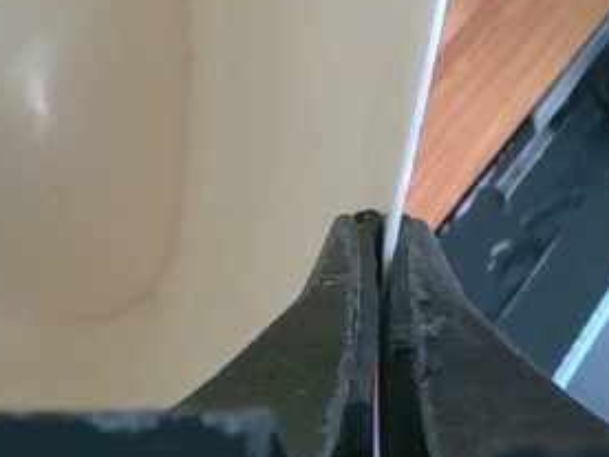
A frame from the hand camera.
Q1. Say the depth of the spot at pixel x=574, y=266. In centimetres, please.
A1. 57.7 centimeters.

Q2. Which one is closer up, the spot at pixel x=596, y=100 or the spot at pixel x=82, y=69?
A2. The spot at pixel x=82, y=69.

Q3. As seen in the photo, which lies farther from the camera: the spot at pixel x=171, y=124 or the spot at pixel x=599, y=312?
A3. The spot at pixel x=599, y=312.

Q4. Does the spot at pixel x=146, y=226 sit beyond the 20 centimeters mark from the camera? (yes/no)
A4. Yes.

Q5. Estimate the distance between the camera and the spot at pixel x=104, y=3. In centimetres, please.
A5. 33.5 centimeters.

Q6. Measure the spot at pixel x=104, y=3 to the spot at pixel x=82, y=69, straight line. In centimetres, please.
A6. 2.4 centimeters.

